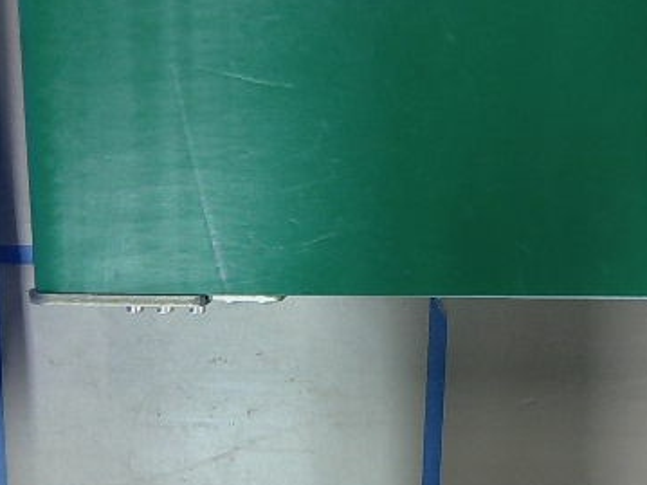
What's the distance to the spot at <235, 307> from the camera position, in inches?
The camera is 17.9 inches from the spot at <235, 307>.
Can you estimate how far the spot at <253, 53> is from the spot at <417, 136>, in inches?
Close to 3.1 inches.
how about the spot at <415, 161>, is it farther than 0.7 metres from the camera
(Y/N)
N.
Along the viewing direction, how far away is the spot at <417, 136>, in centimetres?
That's 36.9 centimetres.
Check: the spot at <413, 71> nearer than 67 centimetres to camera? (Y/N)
Y.
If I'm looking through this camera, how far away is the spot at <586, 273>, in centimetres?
Looks like 36.7 centimetres.
